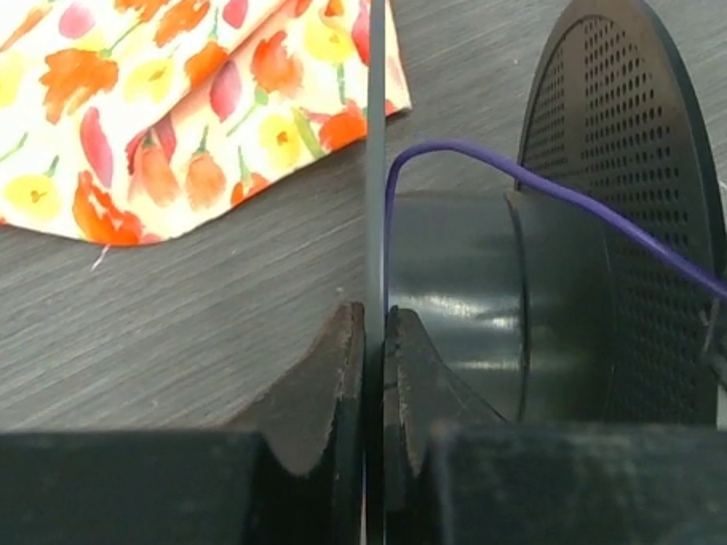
Looking through the camera, the spot at (31, 42) is about 0.335 meters away.
The estimated depth of the spot at (47, 288) from the camera is 0.327 meters.
Relative to the camera, the spot at (115, 7) sits at a depth of 0.349 meters.
Between the spot at (502, 53) and the spot at (77, 322), the one lying at greater depth is the spot at (502, 53).
In camera coordinates, the spot at (243, 286) has a depth of 0.329 meters.
